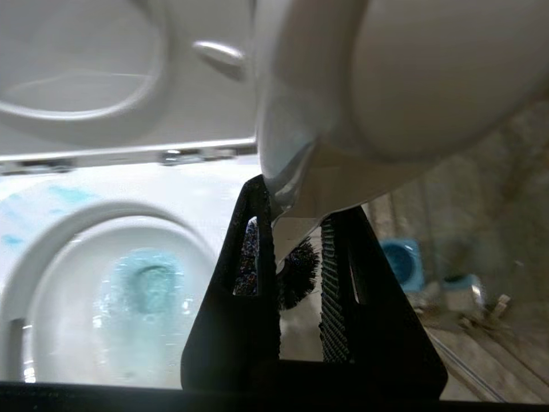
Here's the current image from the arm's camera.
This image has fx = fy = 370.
The depth of the spot at pixel <429, 213> is 92 cm.
The distance between the lens and the spot at pixel <60, 220> is 46 cm.
In this image, the depth of the spot at pixel <412, 213> is roughly 91 cm.
Along the camera's viewing axis, the spot at pixel <51, 280> is 51 cm out.
Checking the spot at pixel <13, 88> against the spot at pixel <16, 326>, the farther from the camera turns out to be the spot at pixel <16, 326>.
The distance separating the spot at pixel <429, 213> and the spot at pixel <16, 326> is roughly 86 cm.
